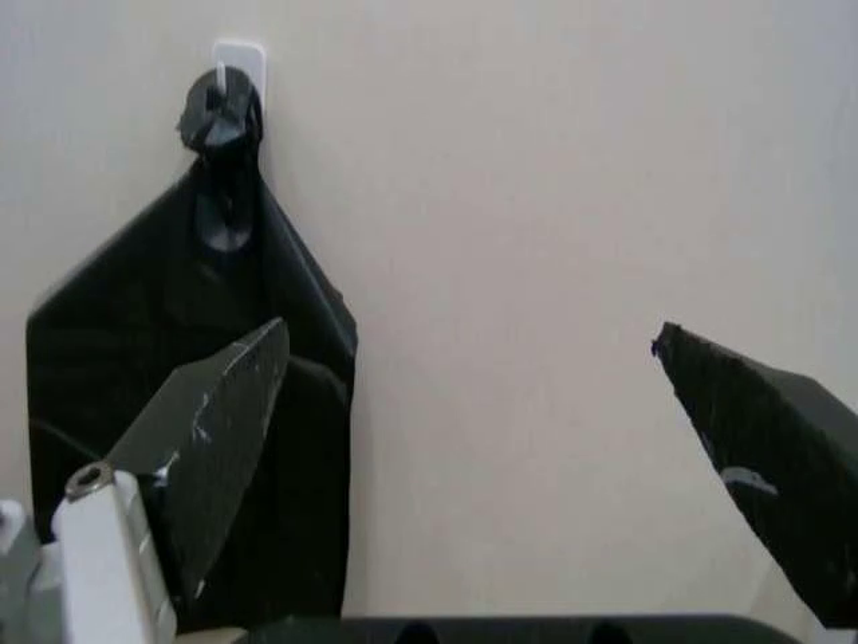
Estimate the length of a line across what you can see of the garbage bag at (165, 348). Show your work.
Real size ≈ 27.9 cm
Edge pixels: (27, 348), (355, 348)
Size in pixels = 355 - 27 = 328 px
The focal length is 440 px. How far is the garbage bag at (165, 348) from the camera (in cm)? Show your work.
Depth = focal length * real size / size in pixels = 440 * 27.9 / 328 = 37.4 cm
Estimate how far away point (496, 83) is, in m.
0.405
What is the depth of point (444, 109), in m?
0.408
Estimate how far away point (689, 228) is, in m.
0.409
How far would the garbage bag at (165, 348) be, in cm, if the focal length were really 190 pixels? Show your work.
Depth = focal length * real size / size in pixels = 190 * 27.9 / 328 = 16.2 cm
